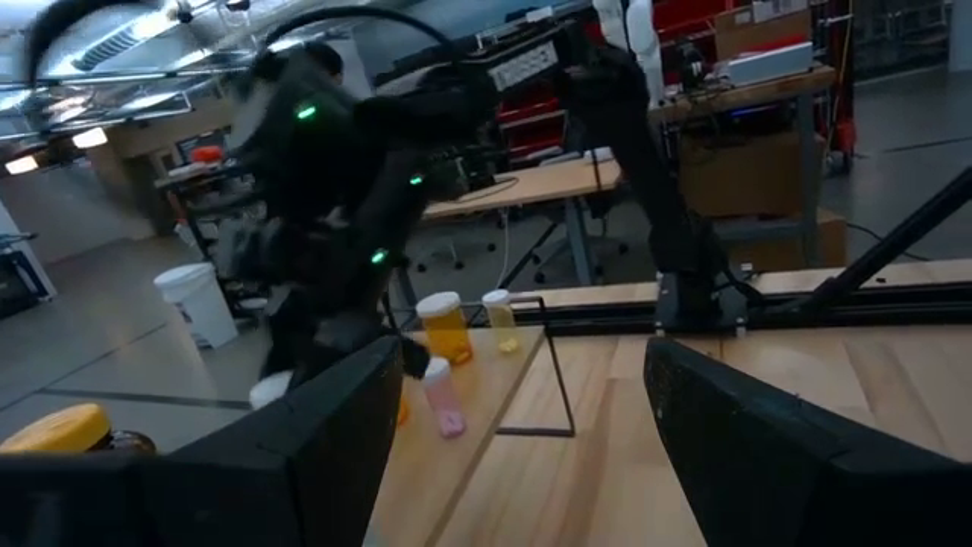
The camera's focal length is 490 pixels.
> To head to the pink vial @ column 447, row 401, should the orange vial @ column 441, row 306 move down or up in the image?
down
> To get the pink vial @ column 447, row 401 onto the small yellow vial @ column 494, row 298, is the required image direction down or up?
up
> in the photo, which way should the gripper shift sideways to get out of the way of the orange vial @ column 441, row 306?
right
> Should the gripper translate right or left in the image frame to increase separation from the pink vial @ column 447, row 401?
right
